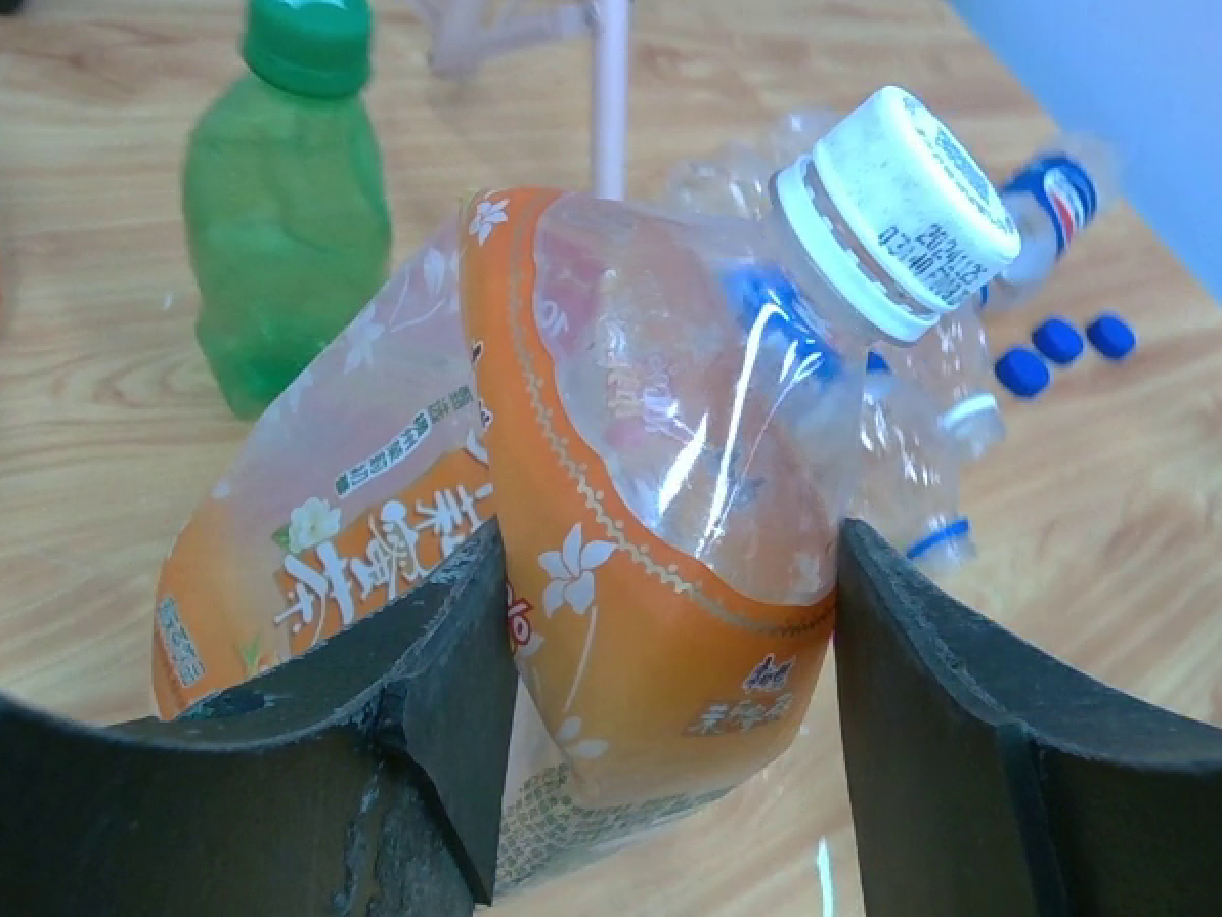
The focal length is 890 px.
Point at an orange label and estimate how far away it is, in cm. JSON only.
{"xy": [668, 666], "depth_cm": 11.8}
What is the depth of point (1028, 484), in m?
0.467
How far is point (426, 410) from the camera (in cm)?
15.5
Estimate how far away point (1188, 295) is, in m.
0.657
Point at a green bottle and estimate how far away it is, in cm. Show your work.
Pixel: (289, 230)
Opposite edges: (185, 200), (383, 182)
Size in the image = sqrt((383 - 185)**2 + (200 - 182)**2) = 199 px
Physical size ~ 5.5 cm
Distance from the camera = focal length * physical size / size in the image = 890 * 5.5 / 199 = 24.6 cm
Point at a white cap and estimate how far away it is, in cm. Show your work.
Pixel: (915, 199)
Opposite edges: (829, 133), (967, 298)
Size in the image = sqrt((967 - 829)**2 + (298 - 133)**2) = 215 px
Physical size ~ 2.7 cm
Distance from the camera = focal length * physical size / size in the image = 890 * 2.7 / 215 = 11.2 cm
